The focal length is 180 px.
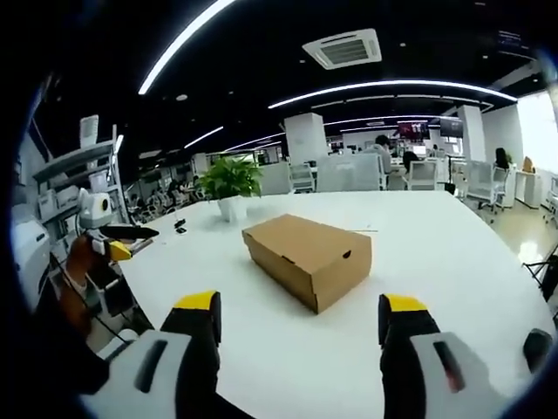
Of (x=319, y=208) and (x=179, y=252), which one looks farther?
(x=319, y=208)

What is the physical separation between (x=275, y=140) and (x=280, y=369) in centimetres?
591.0

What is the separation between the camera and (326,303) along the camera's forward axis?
0.941 feet

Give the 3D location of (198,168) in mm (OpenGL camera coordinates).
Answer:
(-3166, 1523, -5462)

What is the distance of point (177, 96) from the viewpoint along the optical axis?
2.359 m

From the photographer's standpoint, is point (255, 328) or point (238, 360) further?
point (255, 328)

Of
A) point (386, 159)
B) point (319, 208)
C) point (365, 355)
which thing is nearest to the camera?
point (365, 355)

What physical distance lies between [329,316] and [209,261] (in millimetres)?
422

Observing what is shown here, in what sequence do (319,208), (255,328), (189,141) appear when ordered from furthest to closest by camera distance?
(189,141)
(319,208)
(255,328)

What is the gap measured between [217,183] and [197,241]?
280 millimetres

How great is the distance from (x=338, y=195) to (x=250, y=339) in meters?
0.972

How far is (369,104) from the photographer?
15.717ft

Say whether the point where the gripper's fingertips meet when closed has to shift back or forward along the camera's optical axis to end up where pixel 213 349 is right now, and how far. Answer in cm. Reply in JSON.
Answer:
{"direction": "back", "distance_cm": 7.0}

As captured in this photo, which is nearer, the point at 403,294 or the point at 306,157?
the point at 403,294

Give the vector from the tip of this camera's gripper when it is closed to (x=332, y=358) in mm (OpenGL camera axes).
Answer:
(45, -149, -67)

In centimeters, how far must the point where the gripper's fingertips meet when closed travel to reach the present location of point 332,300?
20.5

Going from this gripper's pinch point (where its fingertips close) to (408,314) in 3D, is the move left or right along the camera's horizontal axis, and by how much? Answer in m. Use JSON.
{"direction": "right", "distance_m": 0.049}

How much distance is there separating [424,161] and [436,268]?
238.7 cm

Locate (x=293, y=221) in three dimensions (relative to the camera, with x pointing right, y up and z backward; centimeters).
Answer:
(0.2, -2.1, -49.9)

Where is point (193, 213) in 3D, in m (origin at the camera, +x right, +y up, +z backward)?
(-0.793, 0.000, -1.313)

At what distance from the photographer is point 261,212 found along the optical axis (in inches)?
39.95

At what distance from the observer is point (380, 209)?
2.432 ft

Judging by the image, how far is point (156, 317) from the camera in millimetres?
282

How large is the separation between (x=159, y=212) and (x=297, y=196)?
5281mm

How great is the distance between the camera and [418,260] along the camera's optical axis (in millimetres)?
359

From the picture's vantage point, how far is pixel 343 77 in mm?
2980

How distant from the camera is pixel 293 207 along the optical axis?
3.296 feet
